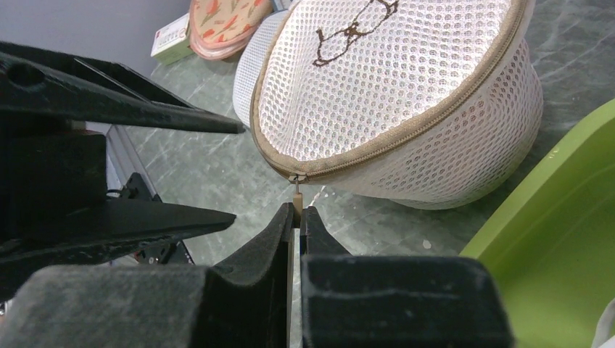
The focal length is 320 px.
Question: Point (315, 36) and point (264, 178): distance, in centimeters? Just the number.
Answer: 23.3

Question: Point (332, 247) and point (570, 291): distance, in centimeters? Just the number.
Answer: 19.8

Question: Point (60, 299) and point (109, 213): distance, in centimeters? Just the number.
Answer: 14.3

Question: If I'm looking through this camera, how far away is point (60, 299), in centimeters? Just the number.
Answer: 3.1

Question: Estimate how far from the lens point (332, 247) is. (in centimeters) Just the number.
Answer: 9.0

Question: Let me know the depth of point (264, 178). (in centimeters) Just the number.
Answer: 38.6

